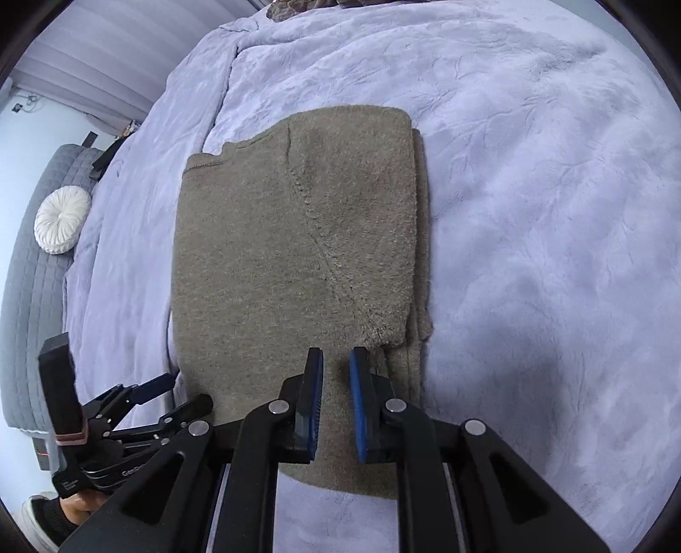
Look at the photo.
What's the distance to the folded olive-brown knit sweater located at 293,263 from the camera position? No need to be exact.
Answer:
163 millimeters
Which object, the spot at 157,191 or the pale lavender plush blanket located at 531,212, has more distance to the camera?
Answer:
the spot at 157,191
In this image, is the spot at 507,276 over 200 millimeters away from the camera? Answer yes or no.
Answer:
no
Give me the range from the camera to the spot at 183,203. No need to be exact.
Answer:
218 millimeters
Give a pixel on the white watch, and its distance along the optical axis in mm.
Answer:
no white watch in view
